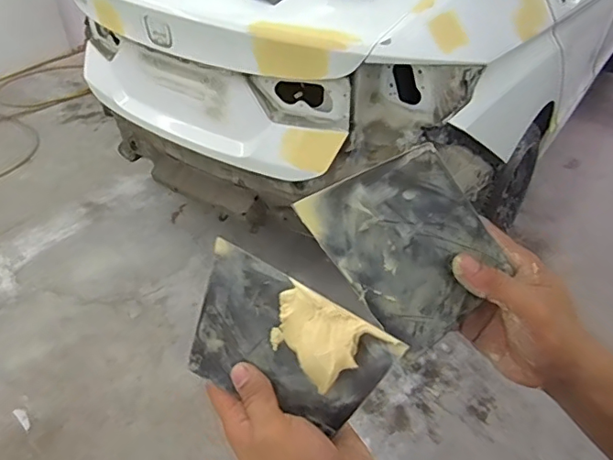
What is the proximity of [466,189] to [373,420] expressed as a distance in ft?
2.708

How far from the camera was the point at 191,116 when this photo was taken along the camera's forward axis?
1.608 m

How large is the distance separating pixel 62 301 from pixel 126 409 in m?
0.605

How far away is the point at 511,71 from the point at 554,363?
1779mm

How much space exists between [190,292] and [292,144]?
39.80 inches

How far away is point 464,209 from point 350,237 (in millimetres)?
78

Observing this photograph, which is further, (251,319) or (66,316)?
(66,316)

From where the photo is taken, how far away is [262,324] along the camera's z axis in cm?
36.2

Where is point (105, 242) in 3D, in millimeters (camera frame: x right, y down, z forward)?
(-924, 57, 2438)

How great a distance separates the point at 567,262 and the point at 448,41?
1285 mm

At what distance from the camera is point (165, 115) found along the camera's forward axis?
1686 millimetres

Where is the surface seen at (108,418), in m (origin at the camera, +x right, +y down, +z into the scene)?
(-0.691, 0.658, 1.847)

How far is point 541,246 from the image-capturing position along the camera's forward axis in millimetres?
2223

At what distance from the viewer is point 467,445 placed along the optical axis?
168.1 cm

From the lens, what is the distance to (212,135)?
1573 mm

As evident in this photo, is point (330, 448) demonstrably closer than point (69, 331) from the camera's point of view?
Yes

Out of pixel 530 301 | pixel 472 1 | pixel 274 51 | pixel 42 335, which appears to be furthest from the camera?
pixel 42 335

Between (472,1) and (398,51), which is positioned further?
(472,1)

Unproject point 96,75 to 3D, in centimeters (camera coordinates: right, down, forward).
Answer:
(-72.1, -53.2, 182.1)

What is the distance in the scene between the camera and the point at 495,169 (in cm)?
172.2

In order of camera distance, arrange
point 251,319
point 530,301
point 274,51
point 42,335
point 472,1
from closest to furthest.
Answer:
point 530,301, point 251,319, point 274,51, point 472,1, point 42,335

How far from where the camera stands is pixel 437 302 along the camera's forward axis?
1.208 feet

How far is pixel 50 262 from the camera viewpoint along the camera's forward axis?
7.725 ft
